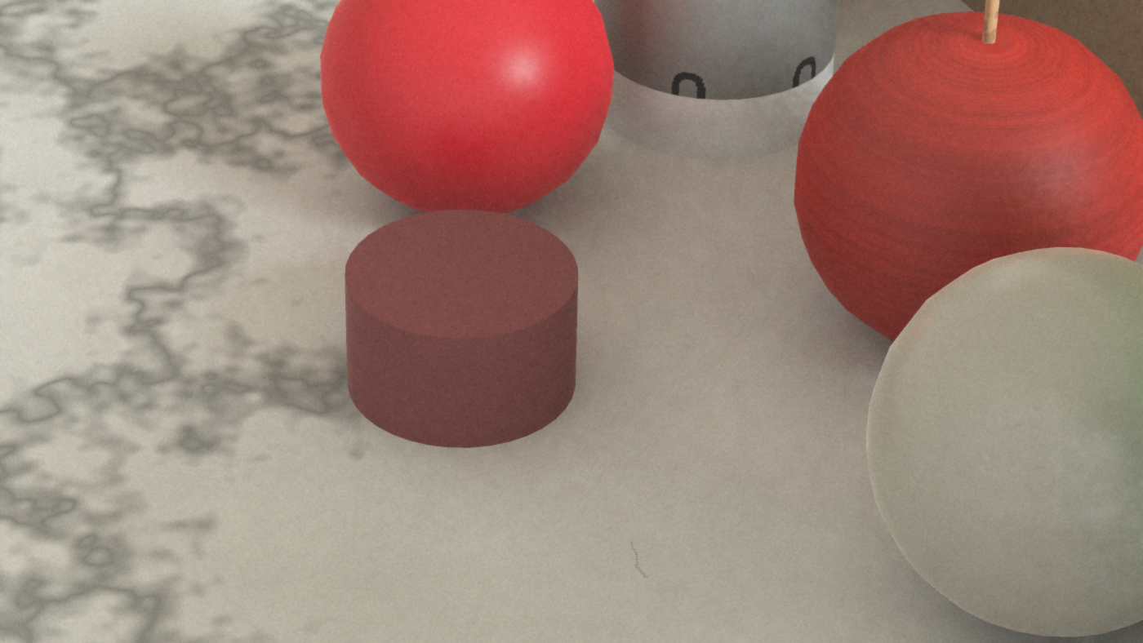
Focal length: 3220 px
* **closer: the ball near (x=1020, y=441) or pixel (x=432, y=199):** The ball near (x=1020, y=441)
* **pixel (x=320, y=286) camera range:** 0.648m
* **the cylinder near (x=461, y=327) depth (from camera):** 0.593m
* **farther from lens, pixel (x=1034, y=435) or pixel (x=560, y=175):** Pixel (x=560, y=175)
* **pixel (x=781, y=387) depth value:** 0.623m
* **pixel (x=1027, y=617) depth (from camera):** 0.539m
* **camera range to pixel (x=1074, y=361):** 0.523m
